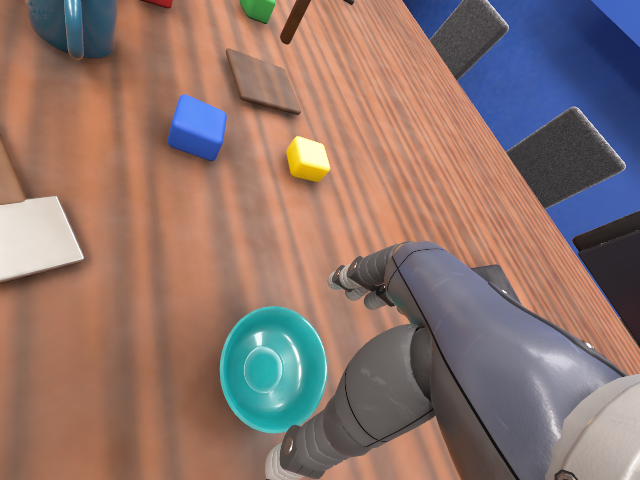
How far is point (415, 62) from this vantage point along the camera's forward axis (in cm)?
102.5

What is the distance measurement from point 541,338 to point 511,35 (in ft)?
13.390

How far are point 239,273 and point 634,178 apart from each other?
11.145 ft

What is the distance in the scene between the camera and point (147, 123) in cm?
30.5

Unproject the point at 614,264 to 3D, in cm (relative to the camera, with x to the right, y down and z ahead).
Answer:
(42.4, 3.5, 41.8)

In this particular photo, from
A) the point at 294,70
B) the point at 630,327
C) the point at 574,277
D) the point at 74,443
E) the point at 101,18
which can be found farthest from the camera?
the point at 574,277

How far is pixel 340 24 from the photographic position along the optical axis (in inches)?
30.79

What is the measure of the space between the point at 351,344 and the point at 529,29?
12.873 feet

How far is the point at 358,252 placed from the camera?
0.390 metres

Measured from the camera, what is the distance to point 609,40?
2435mm

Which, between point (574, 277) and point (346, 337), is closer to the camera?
point (346, 337)

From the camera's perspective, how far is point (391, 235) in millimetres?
450

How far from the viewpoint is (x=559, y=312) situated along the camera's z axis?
670 mm

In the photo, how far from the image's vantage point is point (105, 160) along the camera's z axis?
0.262 metres

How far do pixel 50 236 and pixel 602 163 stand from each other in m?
2.150

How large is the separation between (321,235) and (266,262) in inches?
3.55

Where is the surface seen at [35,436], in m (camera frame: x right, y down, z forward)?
(-0.162, 0.112, 0.166)

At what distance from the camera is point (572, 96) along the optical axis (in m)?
2.635

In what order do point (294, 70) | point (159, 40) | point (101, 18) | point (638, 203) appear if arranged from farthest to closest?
1. point (638, 203)
2. point (294, 70)
3. point (159, 40)
4. point (101, 18)

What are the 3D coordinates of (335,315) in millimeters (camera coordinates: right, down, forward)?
(17, 83, 320)

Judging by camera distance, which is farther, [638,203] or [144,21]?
[638,203]

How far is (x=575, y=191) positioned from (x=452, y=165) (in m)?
1.382

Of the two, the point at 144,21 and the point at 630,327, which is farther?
the point at 630,327
